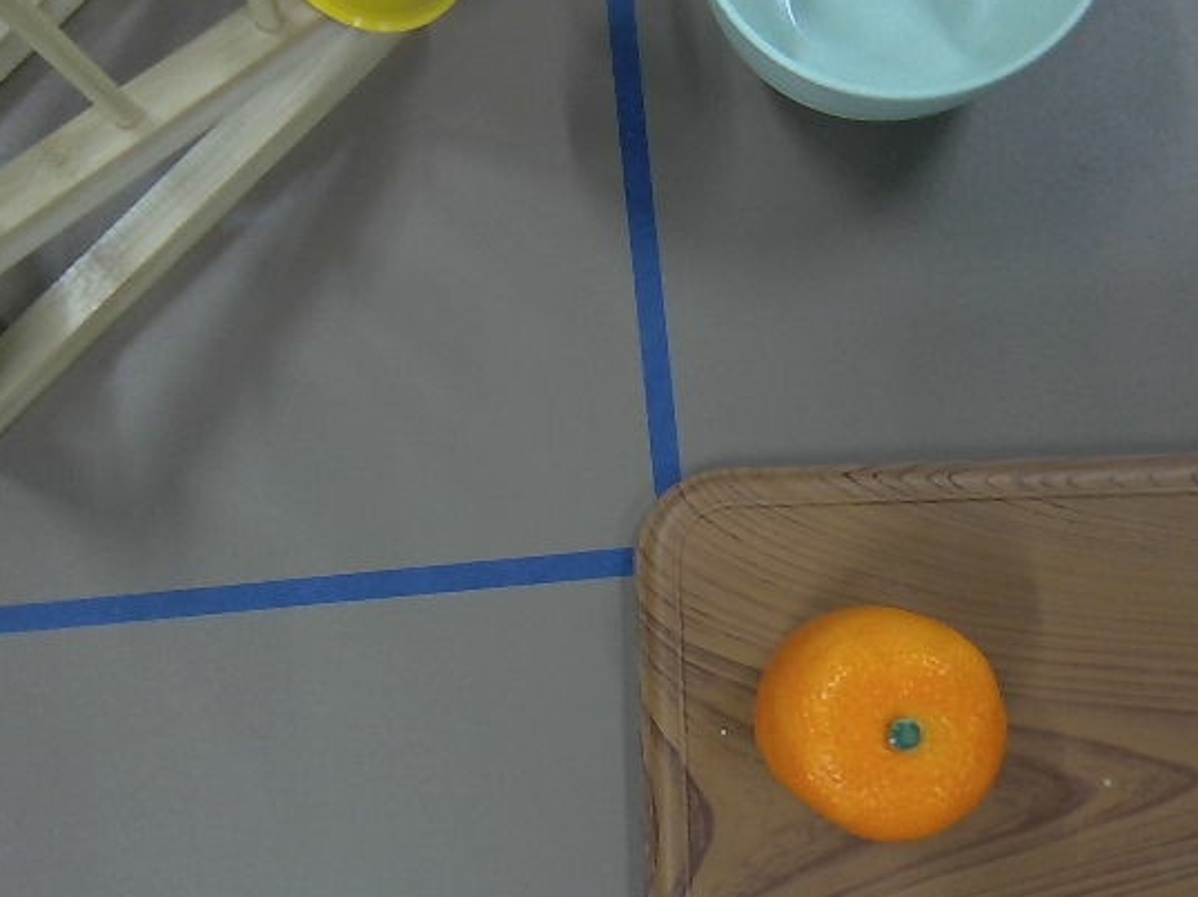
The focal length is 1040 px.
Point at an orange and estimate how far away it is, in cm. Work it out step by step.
Location: (880, 715)
Endpoints: (778, 653), (989, 785)
Span in pixels = sqrt((989 - 778)^2 + (785 - 653)^2) = 249 px
True span ≈ 7.0 cm
Depth = focal length * true span / span in pixels = 1040 * 7.0 / 249 = 29.2 cm
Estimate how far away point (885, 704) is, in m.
0.297
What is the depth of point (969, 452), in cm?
36.2
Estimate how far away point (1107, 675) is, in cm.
34.1
